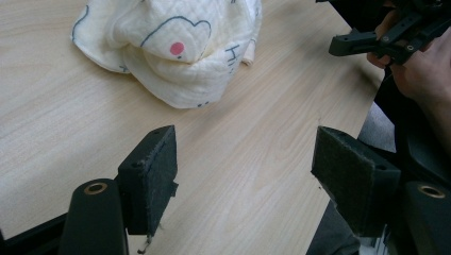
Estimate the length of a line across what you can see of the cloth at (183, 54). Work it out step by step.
Real span: about 15.5 cm
Edges: (84, 54), (253, 54)
Span in the image = 253 - 84 = 169 px
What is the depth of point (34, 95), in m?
0.146
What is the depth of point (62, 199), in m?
0.134
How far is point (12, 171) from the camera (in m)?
0.128
